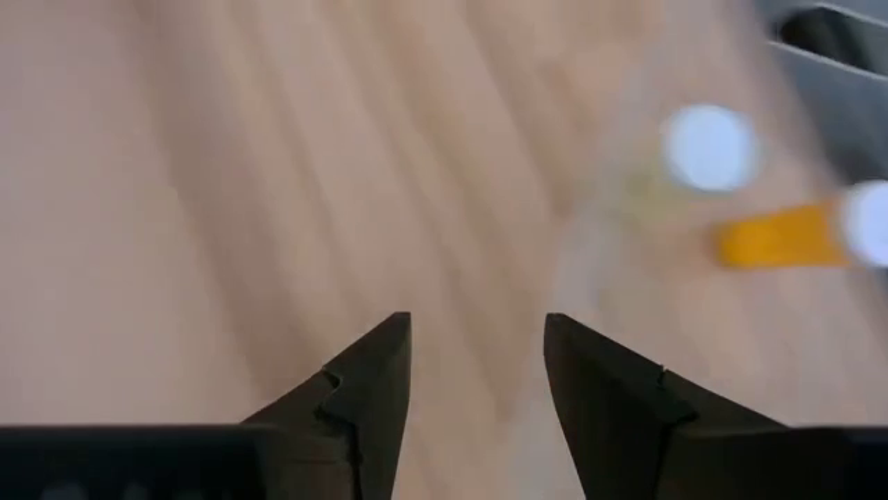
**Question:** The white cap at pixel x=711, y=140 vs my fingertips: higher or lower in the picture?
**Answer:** Higher.

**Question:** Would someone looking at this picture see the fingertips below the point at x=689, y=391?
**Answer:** No.

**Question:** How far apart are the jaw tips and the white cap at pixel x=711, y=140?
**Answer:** 0.091 metres.

